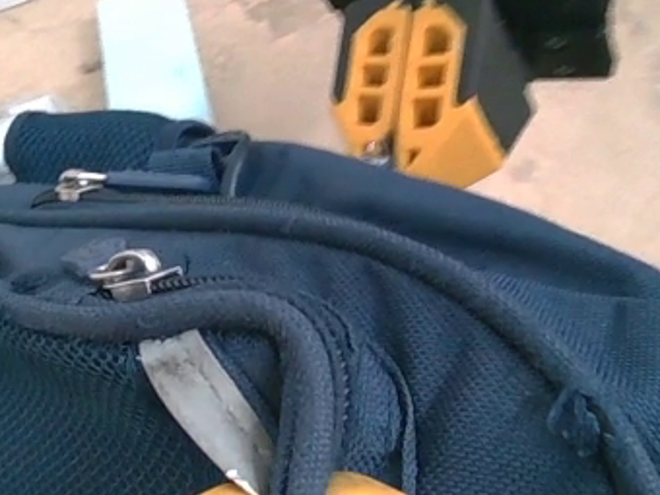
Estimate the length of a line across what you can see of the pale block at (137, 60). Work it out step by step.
Physical size: about 6.7 cm
Edge pixels: (101, 65), (198, 54)
Size in the image = sqrt((198 - 101)^2 + (65 - 54)^2) = 98 px
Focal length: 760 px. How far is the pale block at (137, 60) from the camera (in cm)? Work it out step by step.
Depth = focal length * physical size / size in the image = 760 * 6.7 / 98 = 52.0 cm
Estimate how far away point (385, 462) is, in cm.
10.4
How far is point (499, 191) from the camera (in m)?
0.479
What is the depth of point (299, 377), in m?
0.095
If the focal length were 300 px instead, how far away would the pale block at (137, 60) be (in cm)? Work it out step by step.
Depth = focal length * physical size / size in the image = 300 * 6.7 / 98 = 20.5 cm
